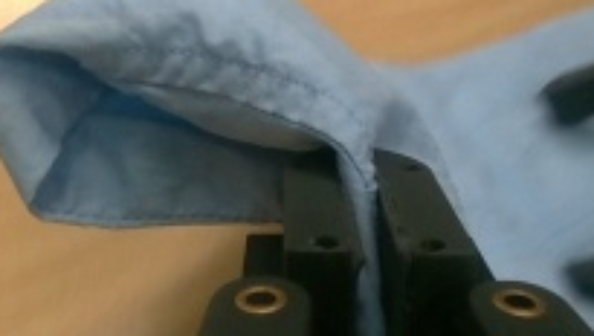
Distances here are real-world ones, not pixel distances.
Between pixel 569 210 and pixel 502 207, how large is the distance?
2.7cm

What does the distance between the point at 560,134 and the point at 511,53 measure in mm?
54

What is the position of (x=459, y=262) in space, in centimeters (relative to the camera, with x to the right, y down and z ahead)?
(2.1, 1.2, 8.0)

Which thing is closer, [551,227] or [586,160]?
[551,227]

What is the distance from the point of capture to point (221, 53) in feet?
0.357

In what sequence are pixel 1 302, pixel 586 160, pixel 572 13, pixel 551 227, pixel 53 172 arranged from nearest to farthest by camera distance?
pixel 53 172 → pixel 1 302 → pixel 551 227 → pixel 586 160 → pixel 572 13

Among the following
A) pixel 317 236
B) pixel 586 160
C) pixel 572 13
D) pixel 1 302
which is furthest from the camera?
pixel 572 13

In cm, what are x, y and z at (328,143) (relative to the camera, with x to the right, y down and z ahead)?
(0.6, -0.4, 11.5)

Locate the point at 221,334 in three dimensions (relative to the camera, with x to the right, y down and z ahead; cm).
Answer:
(-0.8, 1.8, 6.7)

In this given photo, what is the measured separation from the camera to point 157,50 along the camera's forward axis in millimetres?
107

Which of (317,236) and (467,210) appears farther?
(467,210)

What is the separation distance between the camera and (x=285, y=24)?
126mm

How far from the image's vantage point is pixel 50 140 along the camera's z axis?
0.130 meters

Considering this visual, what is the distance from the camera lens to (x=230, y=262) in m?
0.224

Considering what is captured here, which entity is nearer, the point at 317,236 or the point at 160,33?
the point at 317,236

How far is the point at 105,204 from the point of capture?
148 millimetres

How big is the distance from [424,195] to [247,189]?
0.238ft

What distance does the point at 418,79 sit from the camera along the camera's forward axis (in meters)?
0.293

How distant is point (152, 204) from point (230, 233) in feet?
0.256

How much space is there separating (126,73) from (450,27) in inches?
10.01

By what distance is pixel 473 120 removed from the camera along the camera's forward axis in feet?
0.913

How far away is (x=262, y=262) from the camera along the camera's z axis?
0.096 metres

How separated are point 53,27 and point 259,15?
0.037 meters
